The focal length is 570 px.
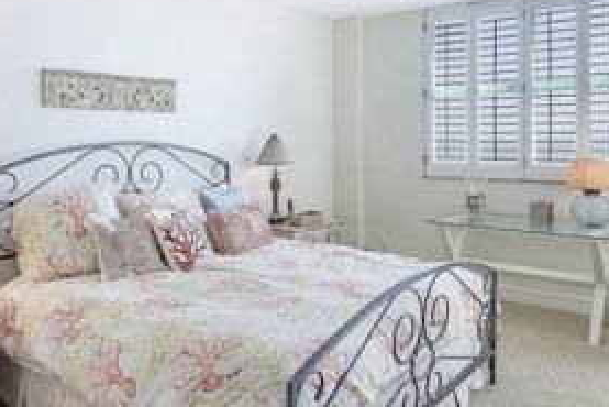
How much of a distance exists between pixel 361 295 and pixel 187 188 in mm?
2114

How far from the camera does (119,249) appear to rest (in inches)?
121

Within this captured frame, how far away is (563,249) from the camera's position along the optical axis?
474cm

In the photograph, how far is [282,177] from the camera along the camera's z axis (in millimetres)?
5334

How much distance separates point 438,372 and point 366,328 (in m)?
0.76

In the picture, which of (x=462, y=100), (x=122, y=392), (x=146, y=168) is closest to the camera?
(x=122, y=392)

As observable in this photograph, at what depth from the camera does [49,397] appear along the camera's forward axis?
285 centimetres

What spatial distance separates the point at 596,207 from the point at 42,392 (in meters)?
3.77

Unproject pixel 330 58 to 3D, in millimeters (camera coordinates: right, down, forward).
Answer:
(270, -1508, 5774)

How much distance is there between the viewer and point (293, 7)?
5174 mm

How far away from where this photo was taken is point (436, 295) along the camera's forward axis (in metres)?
2.84

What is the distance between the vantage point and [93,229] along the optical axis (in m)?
3.12

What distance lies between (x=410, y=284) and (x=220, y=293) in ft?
2.94

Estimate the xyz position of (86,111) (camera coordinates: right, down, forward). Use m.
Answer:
(-1.45, -0.63, 3.75)

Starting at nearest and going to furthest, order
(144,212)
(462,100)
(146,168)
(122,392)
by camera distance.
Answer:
1. (122,392)
2. (144,212)
3. (146,168)
4. (462,100)

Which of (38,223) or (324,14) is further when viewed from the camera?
(324,14)

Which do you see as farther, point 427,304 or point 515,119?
point 515,119

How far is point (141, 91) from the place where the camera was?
4018mm

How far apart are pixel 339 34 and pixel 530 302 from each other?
309cm

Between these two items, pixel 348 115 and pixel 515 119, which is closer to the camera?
pixel 515 119

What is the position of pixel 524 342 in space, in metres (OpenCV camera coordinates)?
(1.53, 0.95, 4.13)

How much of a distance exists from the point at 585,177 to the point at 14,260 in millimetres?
3911

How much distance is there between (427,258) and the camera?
5461 mm
